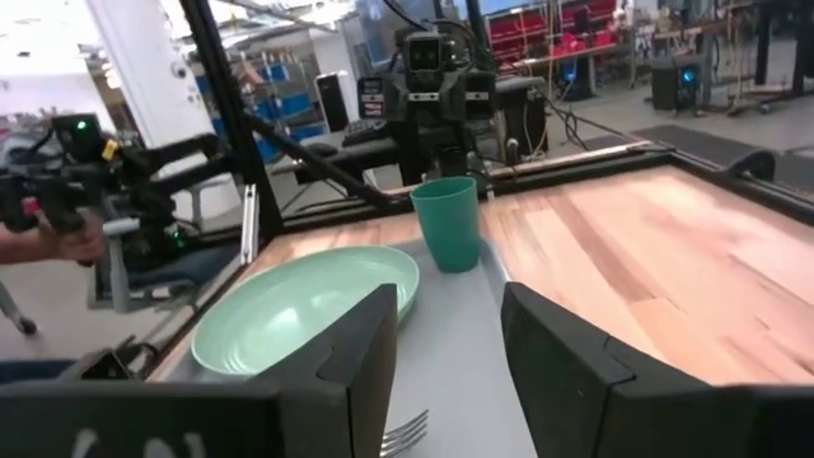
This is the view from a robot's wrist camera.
(1) Between the cup and the fork, which is further from where the shot was taken?
Solution: the cup
(2) What would the cup measure tip to tip? In mm, please. A rough figure will do.
Solution: 124 mm
(3) How far do you reckon the cup at [445, 197] is from the plate at [293, 299]? In mm, please. A rough figure will do.
Solution: 234 mm
(4) What gripper opening do I need for the cup? In mm, please. A rough figure will do.
Solution: 69 mm
